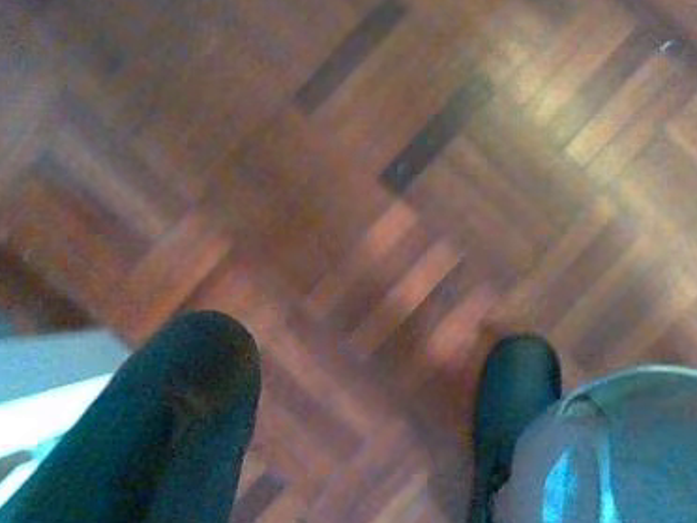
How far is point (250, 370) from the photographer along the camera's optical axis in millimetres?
100

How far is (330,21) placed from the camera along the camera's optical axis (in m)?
0.662

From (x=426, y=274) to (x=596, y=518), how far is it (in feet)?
1.232

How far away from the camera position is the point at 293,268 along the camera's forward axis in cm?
66.0

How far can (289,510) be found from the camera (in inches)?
25.65

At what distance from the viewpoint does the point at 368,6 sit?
659 mm

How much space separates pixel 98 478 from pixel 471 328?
59.0cm

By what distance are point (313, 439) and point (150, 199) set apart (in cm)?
24.6

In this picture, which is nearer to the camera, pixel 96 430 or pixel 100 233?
pixel 96 430

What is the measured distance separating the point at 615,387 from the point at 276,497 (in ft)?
1.373

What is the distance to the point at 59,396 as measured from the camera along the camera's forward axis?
510 mm

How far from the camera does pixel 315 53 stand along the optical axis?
663mm

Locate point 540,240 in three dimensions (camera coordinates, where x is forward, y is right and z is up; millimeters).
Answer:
(637, 162, 18)

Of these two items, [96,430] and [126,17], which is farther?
[126,17]

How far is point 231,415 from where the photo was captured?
84mm

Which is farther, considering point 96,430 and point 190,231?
point 190,231

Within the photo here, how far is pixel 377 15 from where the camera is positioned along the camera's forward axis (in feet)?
2.159

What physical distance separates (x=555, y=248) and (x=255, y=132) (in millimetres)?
271

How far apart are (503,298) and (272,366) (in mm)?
204

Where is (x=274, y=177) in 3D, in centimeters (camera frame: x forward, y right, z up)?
(66.4, -6.1, 7.0)

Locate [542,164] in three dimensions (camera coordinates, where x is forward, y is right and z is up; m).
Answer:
(0.640, 0.164, 0.082)
